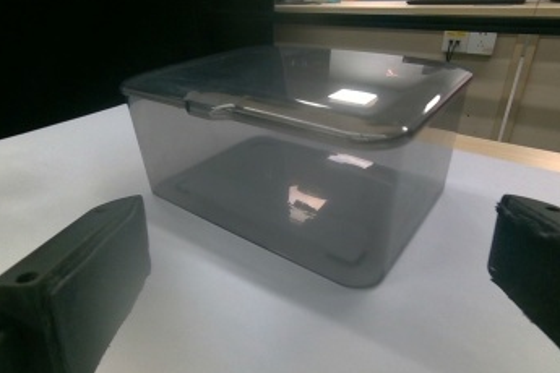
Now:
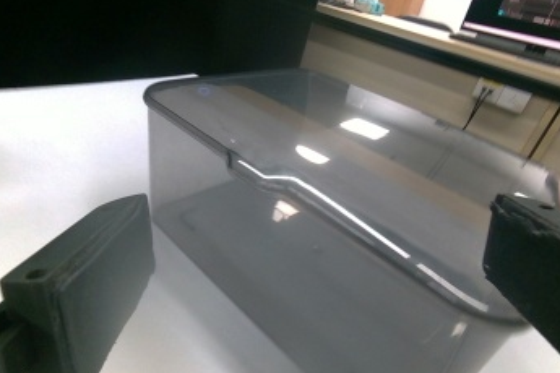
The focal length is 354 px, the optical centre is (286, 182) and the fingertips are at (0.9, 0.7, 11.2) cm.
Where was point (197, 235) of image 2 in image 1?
[191, 195]
